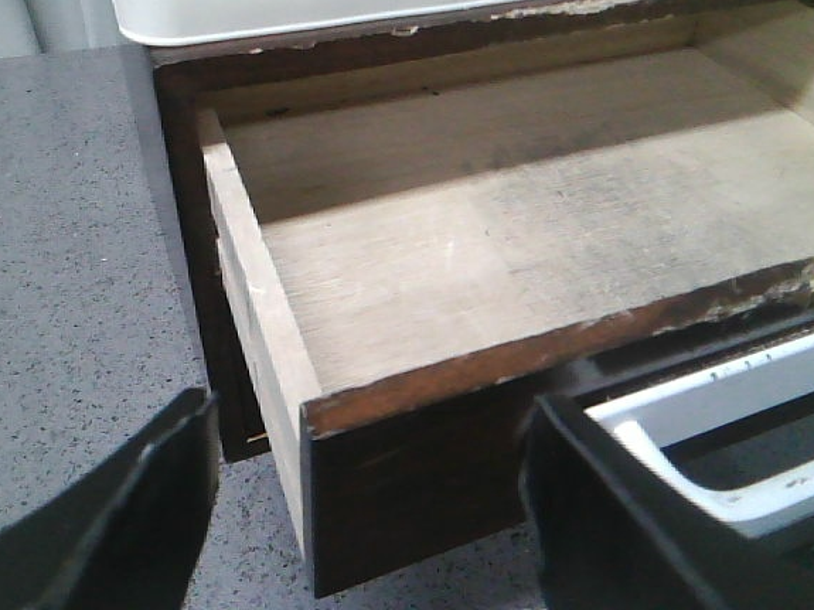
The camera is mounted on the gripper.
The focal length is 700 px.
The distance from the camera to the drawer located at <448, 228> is thirty centimetres.
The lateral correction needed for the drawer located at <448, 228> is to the right.
